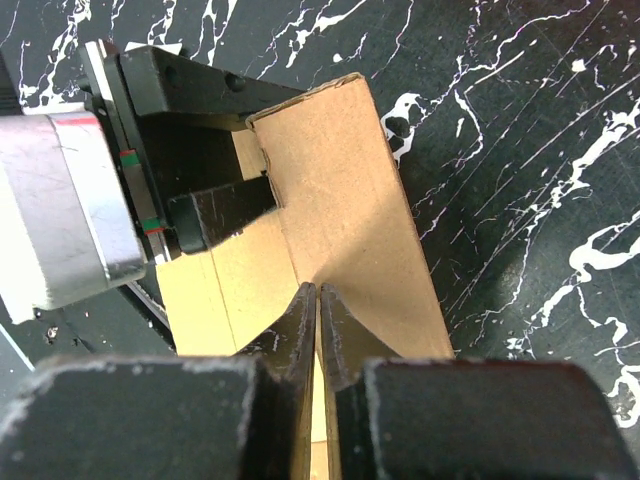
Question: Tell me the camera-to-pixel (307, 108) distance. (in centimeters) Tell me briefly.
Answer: 15.5 centimeters from the camera.

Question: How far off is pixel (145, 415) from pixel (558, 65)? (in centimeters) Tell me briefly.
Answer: Best guess: 24.9 centimeters.

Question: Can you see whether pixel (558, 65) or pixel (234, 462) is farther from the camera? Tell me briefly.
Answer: The farther one is pixel (558, 65).

